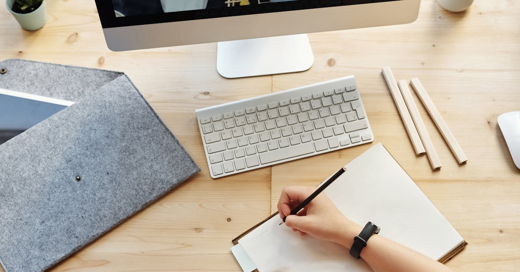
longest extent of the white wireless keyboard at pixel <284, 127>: 27.6 cm.
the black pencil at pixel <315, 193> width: 0.7 cm.
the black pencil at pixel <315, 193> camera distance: 100.9 cm.
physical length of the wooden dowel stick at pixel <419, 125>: 16.3 cm.
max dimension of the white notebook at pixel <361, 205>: 32.1 cm.
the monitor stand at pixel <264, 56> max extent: 17.3 cm.
